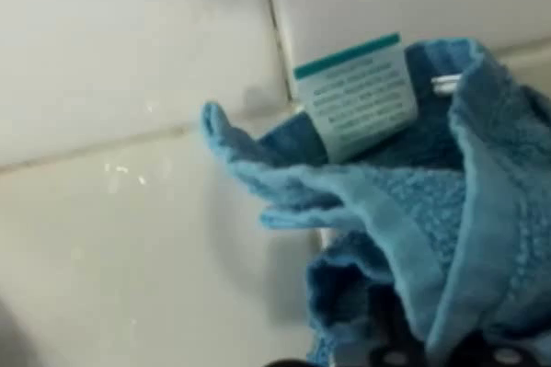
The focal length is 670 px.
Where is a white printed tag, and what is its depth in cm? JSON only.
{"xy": [354, 89], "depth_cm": 18.0}
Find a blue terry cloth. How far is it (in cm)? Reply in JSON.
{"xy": [481, 211], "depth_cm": 13.7}
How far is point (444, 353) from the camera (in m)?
0.14
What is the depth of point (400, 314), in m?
0.15
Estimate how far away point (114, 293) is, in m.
0.20
